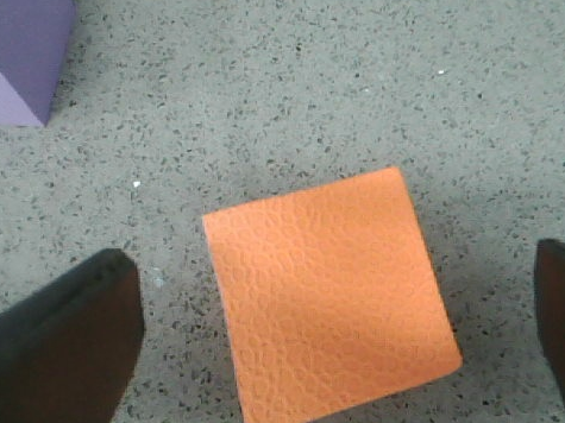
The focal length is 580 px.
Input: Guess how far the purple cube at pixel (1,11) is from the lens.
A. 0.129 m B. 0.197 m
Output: B
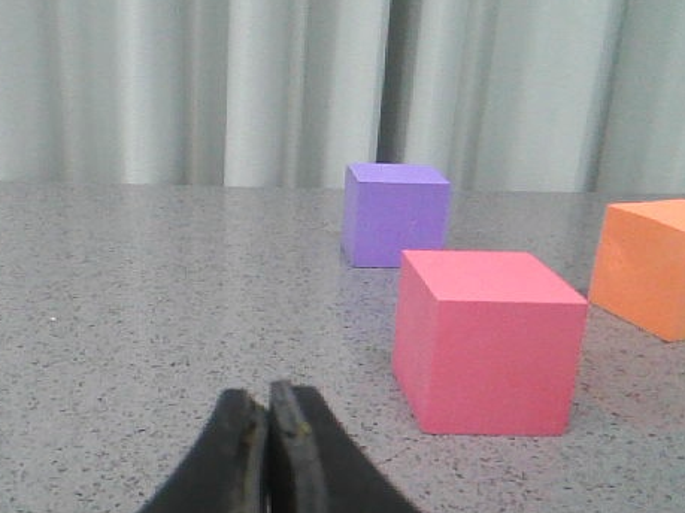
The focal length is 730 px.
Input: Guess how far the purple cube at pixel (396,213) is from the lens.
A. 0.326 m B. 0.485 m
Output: B
